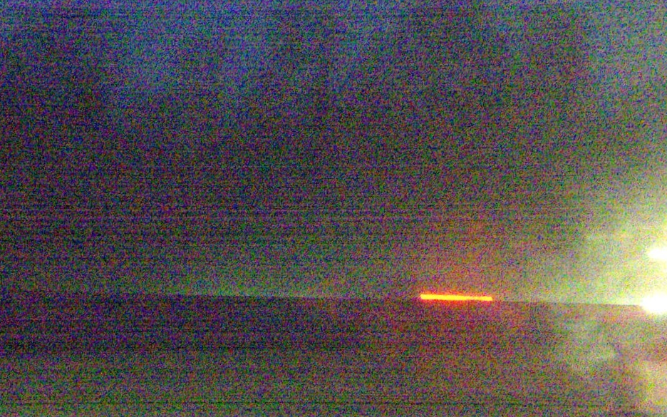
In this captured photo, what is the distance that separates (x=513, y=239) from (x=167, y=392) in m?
58.1

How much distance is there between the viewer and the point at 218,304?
371 inches

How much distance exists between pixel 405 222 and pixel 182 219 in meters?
18.8

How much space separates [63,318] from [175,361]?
1645mm

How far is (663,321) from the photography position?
14.3m

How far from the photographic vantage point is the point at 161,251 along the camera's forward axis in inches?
1439

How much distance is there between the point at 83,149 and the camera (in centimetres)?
3413

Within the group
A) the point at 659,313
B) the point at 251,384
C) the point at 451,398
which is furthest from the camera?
the point at 659,313

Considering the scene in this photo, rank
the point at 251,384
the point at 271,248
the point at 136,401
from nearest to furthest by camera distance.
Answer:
the point at 136,401 → the point at 251,384 → the point at 271,248

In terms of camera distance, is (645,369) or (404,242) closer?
(645,369)

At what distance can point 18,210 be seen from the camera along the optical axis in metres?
32.4

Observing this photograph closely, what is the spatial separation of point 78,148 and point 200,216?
798cm

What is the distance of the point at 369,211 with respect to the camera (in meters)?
56.4

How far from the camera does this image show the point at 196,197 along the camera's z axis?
39019 millimetres

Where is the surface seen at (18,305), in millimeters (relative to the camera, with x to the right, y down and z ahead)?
(-3626, 1043, 7643)

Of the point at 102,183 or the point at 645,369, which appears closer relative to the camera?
the point at 645,369

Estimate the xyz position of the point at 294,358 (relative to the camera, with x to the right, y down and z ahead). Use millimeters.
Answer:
(-418, 1539, 7415)

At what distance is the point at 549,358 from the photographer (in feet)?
33.2

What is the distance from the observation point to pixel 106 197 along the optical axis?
35022 millimetres

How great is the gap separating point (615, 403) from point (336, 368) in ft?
16.5

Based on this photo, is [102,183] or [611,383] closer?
[611,383]

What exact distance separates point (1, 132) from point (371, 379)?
1160 inches

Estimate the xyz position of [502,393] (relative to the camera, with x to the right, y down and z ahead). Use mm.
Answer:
(2194, 2324, 9308)
